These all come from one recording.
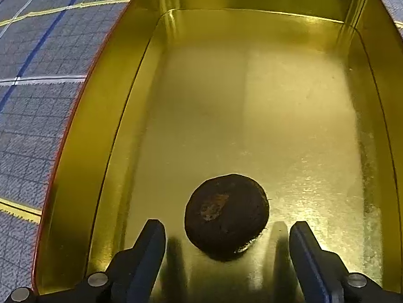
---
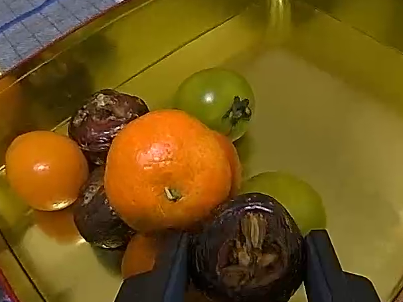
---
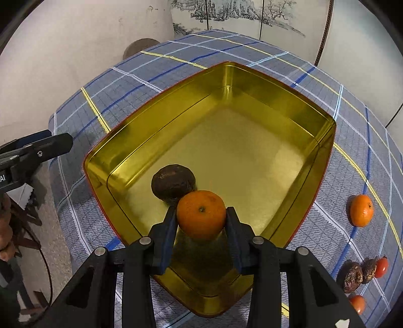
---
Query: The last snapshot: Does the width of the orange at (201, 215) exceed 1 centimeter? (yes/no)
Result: Yes
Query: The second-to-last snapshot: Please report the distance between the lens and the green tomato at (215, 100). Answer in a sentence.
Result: Looking through the camera, the green tomato at (215, 100) is about 17.0 centimeters away.
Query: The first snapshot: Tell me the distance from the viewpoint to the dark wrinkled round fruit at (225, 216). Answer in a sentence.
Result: The distance from the camera to the dark wrinkled round fruit at (225, 216) comes out to 11.4 centimeters.
